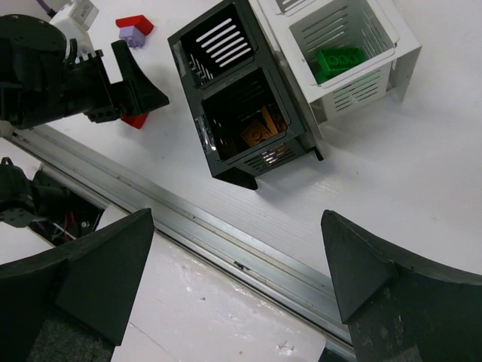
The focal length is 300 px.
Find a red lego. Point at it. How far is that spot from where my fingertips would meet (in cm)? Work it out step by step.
Where the fingertips would meet: pixel (236, 217), depth ≈ 14.9 cm
Red lego: pixel (139, 22), depth ≈ 51.7 cm
Forward = object depth − fingertip depth = 51.7 − 14.9 = 36.8 cm
Right of the fingertips ≈ -18.5 cm
Down from the fingertips ≈ -29.5 cm
Total distance = √(forward² + right² + down²) = √(36.8² + (-18.5)² + (-29.5)²) = 50.7 cm
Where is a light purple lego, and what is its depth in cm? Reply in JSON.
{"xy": [131, 35], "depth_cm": 51.6}
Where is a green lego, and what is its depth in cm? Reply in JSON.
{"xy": [335, 62], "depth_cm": 34.6}
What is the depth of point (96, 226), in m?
0.518
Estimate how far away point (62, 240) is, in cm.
54.9
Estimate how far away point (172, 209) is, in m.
0.480
